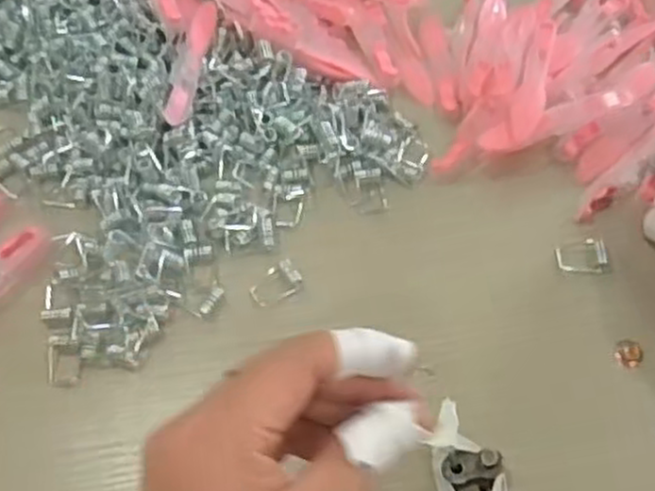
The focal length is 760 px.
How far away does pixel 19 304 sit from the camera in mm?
357

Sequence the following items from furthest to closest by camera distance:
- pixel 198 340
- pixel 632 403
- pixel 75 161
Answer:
pixel 75 161 → pixel 198 340 → pixel 632 403

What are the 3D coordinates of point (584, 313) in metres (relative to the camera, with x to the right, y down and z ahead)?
(0.114, 0.030, 0.329)

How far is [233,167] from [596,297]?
0.596 ft

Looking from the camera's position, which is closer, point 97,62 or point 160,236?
point 160,236

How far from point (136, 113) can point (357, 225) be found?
125 mm

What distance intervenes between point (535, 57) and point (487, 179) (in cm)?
6.5

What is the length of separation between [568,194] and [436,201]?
63 millimetres

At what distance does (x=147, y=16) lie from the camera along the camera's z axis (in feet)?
1.35

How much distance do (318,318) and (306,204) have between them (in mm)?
57

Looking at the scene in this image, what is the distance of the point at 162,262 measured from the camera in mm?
346

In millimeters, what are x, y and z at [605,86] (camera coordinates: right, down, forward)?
(141, -81, 380)

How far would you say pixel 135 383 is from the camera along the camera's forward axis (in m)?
0.33

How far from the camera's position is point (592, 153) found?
36.2 cm

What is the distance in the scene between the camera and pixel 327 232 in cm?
36.3

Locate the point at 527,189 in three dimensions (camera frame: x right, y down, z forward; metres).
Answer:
(0.096, -0.027, 0.362)

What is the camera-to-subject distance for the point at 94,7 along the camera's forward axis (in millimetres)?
424

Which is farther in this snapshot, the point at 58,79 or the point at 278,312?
the point at 58,79

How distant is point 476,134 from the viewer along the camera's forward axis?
363mm

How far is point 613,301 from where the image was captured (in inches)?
12.87

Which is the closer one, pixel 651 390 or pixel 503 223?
pixel 651 390

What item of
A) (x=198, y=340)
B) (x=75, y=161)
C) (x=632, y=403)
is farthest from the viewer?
(x=75, y=161)
